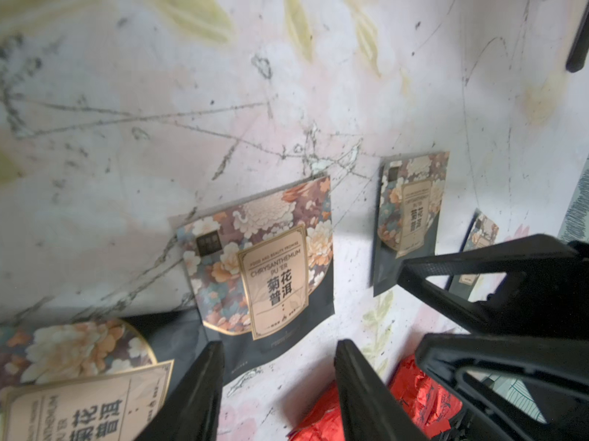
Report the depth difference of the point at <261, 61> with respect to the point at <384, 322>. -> -112 mm
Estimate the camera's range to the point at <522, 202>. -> 333 mm
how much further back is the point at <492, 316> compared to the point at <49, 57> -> 89 mm
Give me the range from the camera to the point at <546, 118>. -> 305 mm
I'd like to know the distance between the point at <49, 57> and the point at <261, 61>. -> 66 mm
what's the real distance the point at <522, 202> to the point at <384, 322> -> 269 mm
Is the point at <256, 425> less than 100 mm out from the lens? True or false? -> False
